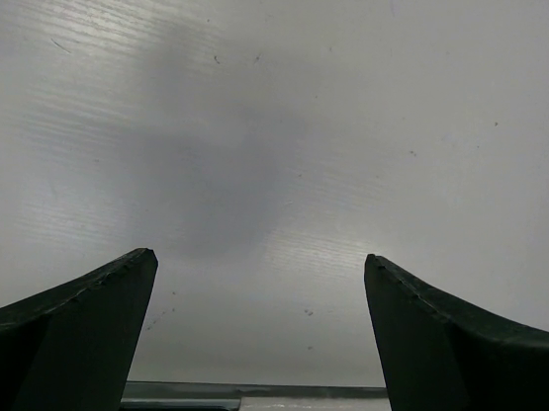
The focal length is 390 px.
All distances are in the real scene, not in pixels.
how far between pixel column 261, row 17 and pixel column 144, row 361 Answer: 27.3 centimeters
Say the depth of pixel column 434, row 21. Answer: 27.6 centimeters
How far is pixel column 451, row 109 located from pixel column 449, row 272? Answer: 15.4 centimeters
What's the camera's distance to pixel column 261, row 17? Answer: 24.6 centimeters
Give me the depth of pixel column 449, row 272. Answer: 36.5 centimeters
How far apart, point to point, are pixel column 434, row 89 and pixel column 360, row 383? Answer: 28.8 centimeters
